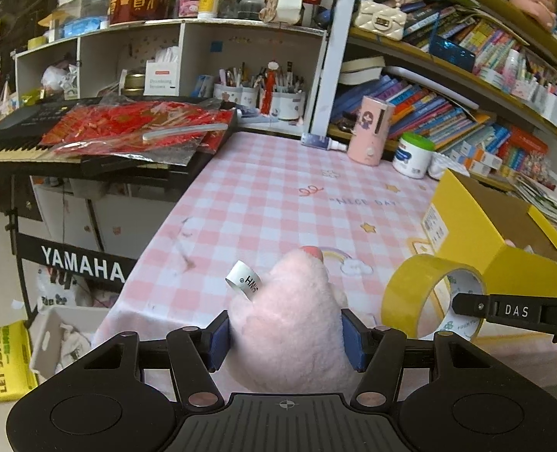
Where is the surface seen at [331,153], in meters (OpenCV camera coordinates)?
(0.136, -0.187, 0.714)

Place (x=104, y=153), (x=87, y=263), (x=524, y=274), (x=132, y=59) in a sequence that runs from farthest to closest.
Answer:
(x=132, y=59) → (x=87, y=263) → (x=104, y=153) → (x=524, y=274)

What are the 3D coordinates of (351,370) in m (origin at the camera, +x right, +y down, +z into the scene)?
(0.033, 0.065, 0.115)

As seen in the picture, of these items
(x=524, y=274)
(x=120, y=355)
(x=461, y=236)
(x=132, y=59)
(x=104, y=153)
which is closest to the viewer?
(x=120, y=355)

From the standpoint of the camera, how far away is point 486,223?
0.296 meters

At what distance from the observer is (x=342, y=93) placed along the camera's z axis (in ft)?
2.495

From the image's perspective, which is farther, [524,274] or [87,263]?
[87,263]

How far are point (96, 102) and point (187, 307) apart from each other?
71.0 cm

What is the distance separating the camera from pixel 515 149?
0.749 meters

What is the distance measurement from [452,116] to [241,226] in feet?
2.535

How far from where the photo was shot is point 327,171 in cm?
61.9

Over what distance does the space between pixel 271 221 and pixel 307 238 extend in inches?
2.37

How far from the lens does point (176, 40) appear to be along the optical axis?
0.863 m

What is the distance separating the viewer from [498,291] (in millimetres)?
289

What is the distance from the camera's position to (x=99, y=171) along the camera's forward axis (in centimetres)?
46.8

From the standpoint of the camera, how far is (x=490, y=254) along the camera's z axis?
27.5cm

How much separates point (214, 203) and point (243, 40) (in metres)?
0.765

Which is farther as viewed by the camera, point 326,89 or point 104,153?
point 326,89

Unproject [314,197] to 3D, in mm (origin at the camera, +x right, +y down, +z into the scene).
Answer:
(63, -52, 509)

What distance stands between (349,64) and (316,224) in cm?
52.5

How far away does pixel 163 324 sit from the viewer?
263 mm

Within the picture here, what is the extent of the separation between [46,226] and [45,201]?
0.550ft

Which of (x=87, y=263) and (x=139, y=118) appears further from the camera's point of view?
(x=87, y=263)
